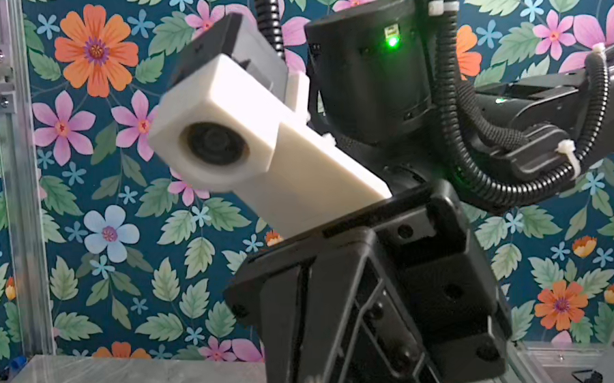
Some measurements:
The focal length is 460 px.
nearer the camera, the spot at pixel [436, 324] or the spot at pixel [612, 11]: The spot at pixel [436, 324]
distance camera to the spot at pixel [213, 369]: 694 mm
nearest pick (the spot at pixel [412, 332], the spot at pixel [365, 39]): The spot at pixel [412, 332]
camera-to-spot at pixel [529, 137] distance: 242 mm
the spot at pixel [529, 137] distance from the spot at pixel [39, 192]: 718 mm
